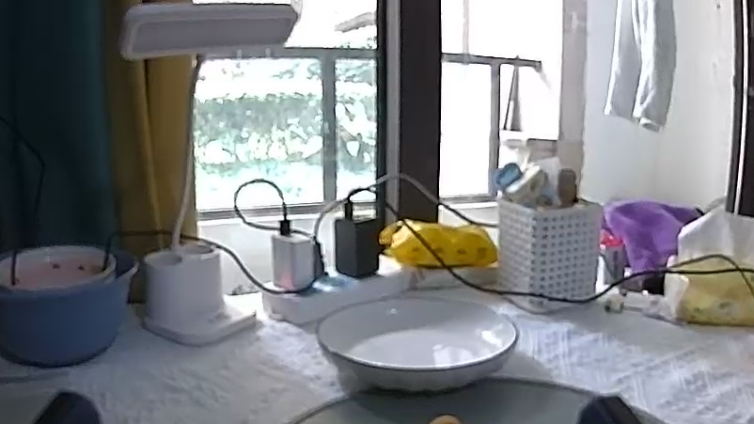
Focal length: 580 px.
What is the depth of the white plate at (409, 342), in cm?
50.9
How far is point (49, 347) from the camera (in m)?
0.450
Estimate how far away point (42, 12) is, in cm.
51.7
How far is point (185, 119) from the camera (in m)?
0.584
